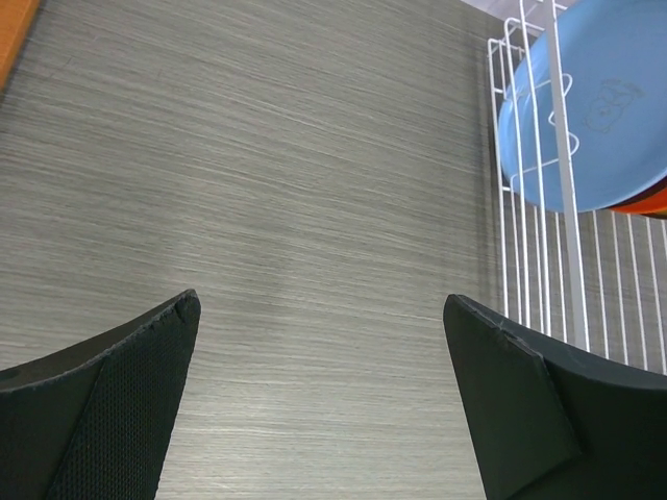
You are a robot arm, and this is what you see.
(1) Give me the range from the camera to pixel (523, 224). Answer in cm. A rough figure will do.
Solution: Around 39 centimeters.
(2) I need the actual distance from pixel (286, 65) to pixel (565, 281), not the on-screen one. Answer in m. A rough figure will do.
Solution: Straight line: 0.37 meters.
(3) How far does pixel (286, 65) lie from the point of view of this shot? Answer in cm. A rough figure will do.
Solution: Approximately 37 centimeters.
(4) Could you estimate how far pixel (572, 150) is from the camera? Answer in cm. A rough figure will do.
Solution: Roughly 36 centimeters.
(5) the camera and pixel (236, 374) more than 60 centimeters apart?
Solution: No
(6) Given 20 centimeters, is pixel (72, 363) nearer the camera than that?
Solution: Yes
